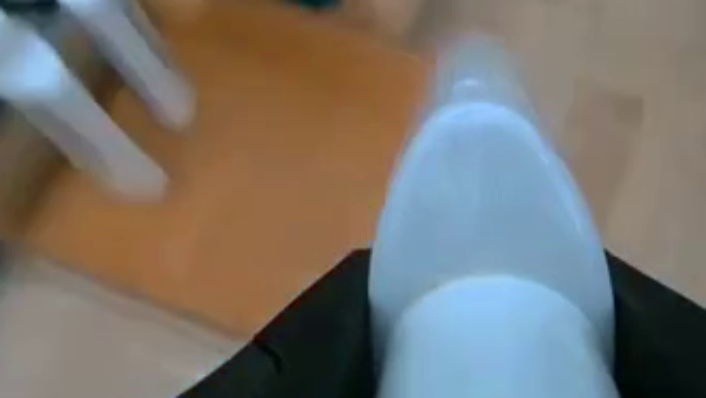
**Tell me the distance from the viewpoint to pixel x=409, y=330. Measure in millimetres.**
79 millimetres

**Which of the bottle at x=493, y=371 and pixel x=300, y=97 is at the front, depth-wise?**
The bottle at x=493, y=371

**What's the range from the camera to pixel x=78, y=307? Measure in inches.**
17.4 inches

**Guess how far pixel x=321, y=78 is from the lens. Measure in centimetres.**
46.8 centimetres

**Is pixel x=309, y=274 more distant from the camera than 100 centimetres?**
No

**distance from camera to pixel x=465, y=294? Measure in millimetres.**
80 millimetres

